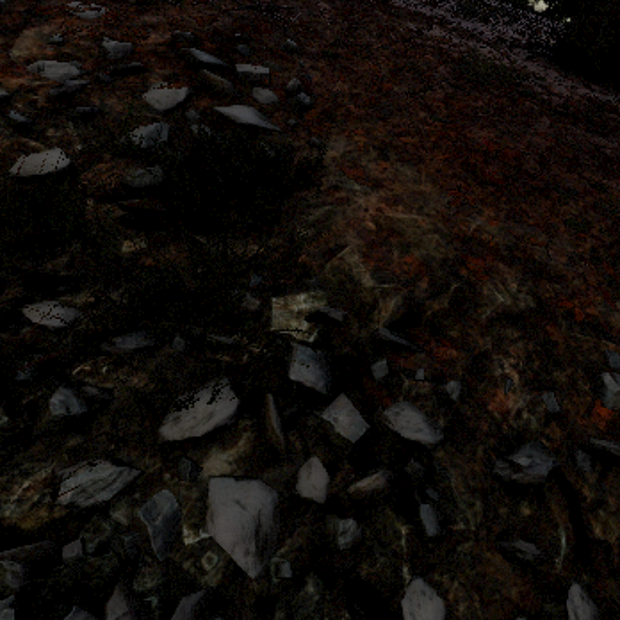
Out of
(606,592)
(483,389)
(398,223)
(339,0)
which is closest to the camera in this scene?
(606,592)

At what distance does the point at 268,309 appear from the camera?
1.58m

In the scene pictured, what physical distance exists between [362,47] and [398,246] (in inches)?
61.5

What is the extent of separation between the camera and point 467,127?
7.74 feet

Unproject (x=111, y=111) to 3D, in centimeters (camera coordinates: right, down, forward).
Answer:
(-70, -73, 212)

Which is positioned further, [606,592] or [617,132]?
[617,132]

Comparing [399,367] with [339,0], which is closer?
[399,367]

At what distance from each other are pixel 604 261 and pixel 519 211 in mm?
344

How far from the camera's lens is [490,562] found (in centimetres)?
121

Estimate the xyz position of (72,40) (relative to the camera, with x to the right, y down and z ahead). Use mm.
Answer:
(-976, -1135, 2426)

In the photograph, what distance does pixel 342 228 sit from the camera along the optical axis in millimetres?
1819

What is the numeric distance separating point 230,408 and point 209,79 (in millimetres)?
1466

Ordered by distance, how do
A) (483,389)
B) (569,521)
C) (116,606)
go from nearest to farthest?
(116,606) < (569,521) < (483,389)

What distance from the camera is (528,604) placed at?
117 cm

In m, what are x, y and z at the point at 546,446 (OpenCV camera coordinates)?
(0.58, 0.33, 1.38)

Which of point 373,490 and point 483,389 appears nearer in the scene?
point 373,490

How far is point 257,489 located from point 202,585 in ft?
0.60

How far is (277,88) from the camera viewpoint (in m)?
2.37

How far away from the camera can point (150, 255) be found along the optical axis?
1558 millimetres

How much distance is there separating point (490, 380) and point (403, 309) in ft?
1.02

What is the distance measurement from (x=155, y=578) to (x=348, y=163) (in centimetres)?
140

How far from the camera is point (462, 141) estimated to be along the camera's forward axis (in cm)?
226

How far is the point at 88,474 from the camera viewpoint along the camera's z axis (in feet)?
4.10
